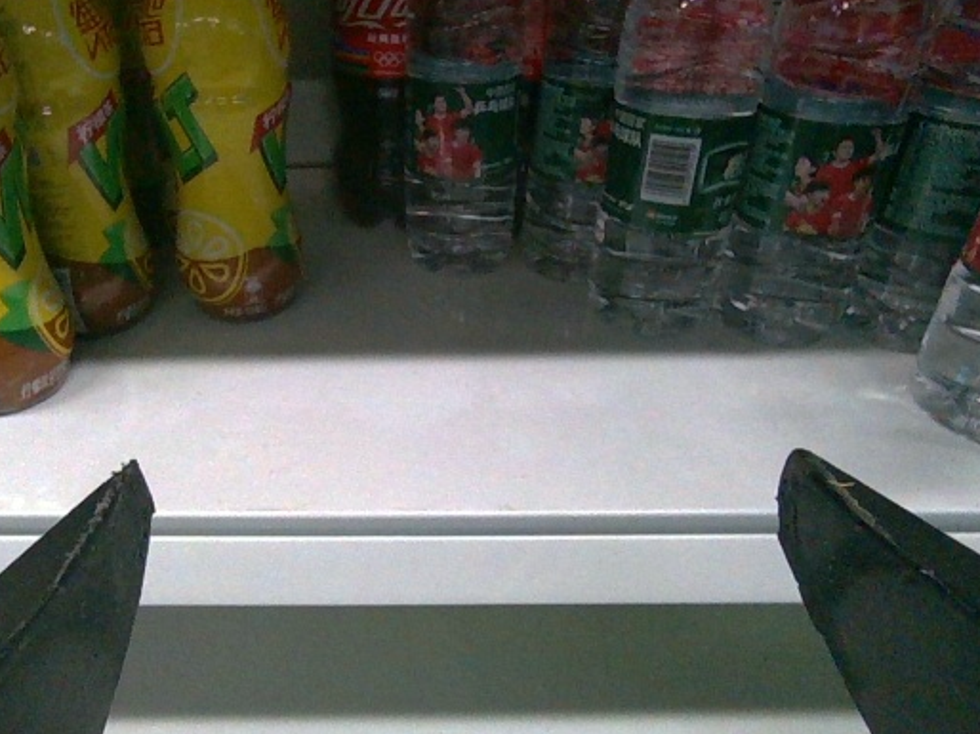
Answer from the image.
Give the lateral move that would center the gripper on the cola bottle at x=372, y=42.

0.7 inches to the left

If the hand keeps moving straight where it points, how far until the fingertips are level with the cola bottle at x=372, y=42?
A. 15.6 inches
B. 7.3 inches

A

